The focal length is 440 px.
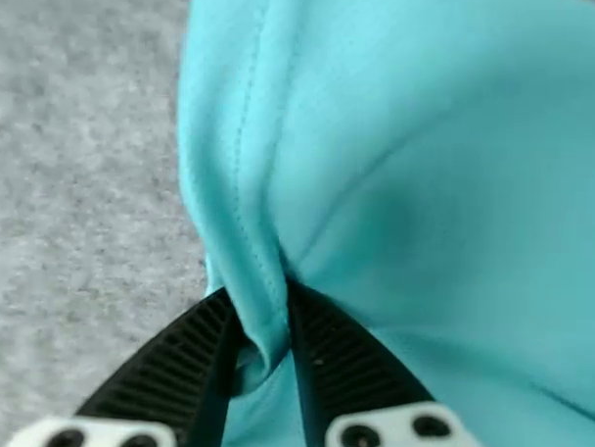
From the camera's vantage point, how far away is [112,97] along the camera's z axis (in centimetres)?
9.2

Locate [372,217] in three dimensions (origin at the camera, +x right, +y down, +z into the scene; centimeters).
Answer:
(1.8, -0.2, 10.8)

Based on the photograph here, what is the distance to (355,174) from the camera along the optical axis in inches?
4.00

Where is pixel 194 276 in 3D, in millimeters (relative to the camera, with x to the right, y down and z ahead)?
(-27, 14, 114)

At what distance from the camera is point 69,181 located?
10.1 cm

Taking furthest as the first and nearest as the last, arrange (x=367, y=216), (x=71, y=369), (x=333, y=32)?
1. (x=71, y=369)
2. (x=367, y=216)
3. (x=333, y=32)

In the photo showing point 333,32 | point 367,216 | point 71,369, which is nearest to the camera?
point 333,32

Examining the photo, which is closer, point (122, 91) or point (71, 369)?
point (122, 91)

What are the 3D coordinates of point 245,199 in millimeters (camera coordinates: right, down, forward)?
(-12, -6, 102)

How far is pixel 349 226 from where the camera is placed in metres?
0.109

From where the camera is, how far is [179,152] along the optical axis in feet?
0.312

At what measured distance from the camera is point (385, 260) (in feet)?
0.375

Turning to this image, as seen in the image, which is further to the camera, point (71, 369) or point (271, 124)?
point (71, 369)

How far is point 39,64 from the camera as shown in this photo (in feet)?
0.287

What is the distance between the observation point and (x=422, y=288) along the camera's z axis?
11.9 cm

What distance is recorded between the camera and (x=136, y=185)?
10.2cm

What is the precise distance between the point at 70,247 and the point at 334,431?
0.252 ft

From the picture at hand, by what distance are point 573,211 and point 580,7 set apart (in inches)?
1.79

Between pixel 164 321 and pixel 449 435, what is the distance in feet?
0.251

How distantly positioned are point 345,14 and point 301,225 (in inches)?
1.86

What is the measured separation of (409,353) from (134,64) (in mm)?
103

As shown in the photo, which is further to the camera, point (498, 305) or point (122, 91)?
point (498, 305)
